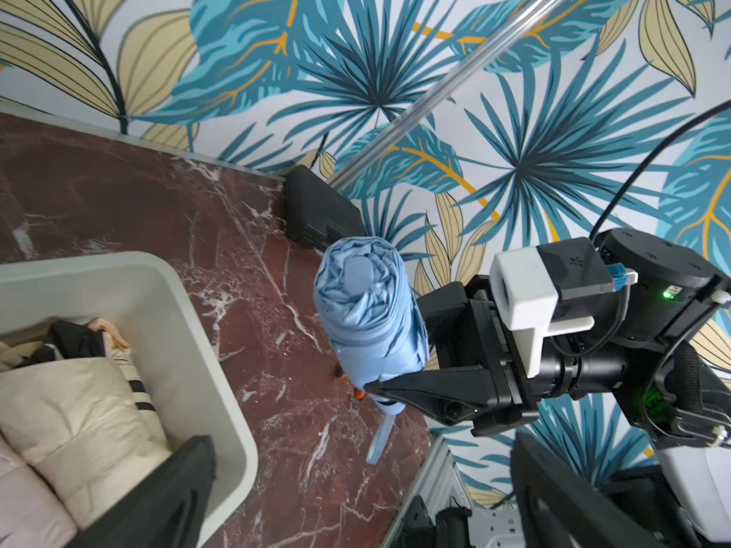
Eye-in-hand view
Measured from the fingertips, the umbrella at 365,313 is 6 cm away.
